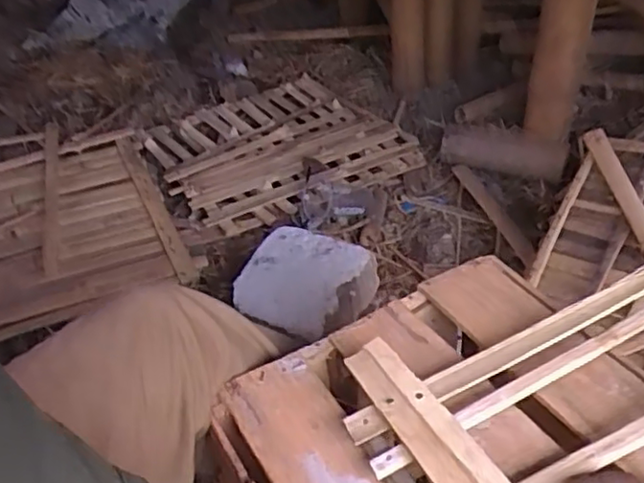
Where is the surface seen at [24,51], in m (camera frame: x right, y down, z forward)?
(-0.816, -0.522, 1.830)

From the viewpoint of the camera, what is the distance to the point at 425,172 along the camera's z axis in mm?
1456

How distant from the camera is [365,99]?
5.611ft

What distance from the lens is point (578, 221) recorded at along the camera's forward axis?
1.063 m

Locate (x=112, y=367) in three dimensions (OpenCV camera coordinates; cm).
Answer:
(-17.4, 10.5, 55.6)

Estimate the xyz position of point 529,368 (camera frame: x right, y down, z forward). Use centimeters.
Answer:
(18.8, 11.5, 60.3)

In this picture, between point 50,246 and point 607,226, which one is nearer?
point 607,226

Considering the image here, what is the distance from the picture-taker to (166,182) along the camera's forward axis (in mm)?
1359

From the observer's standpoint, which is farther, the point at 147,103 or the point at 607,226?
the point at 147,103

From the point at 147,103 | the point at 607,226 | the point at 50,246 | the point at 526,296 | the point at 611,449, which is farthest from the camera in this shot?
the point at 147,103

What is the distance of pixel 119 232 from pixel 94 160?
22.2cm

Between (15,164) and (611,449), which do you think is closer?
(611,449)

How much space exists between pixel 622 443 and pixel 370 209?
79.4 cm

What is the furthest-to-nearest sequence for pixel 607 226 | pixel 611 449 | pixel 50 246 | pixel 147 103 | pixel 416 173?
pixel 147 103
pixel 416 173
pixel 50 246
pixel 607 226
pixel 611 449

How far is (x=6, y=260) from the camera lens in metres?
1.112

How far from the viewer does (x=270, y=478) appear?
1.833 ft

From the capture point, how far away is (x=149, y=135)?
1513 millimetres

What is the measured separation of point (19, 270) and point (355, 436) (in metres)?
0.756

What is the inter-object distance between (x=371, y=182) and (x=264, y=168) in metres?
0.228

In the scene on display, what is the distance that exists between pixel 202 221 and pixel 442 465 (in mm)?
838

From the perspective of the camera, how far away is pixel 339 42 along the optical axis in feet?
5.996

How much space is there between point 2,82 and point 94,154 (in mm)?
596

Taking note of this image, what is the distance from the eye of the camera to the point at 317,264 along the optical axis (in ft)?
3.466
